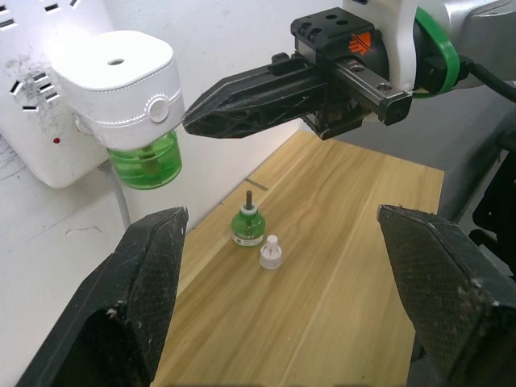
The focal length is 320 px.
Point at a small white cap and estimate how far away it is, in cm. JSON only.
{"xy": [271, 253], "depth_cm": 38.0}
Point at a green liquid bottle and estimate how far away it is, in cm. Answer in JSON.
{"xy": [149, 167], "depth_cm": 19.5}
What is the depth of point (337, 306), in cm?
34.7
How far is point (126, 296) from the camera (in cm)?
6.0
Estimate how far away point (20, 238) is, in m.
0.231
